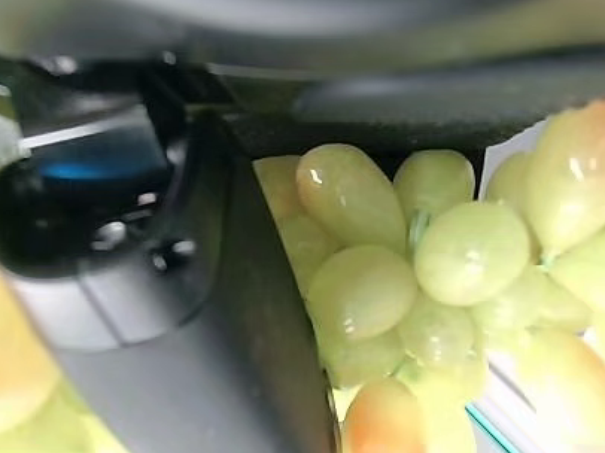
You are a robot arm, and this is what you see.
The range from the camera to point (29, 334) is 0.075 m.
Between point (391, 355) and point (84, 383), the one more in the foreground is point (84, 383).
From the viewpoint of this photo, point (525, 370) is 0.113 m away.
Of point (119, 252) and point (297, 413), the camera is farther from point (297, 413).
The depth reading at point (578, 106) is 0.064 m.
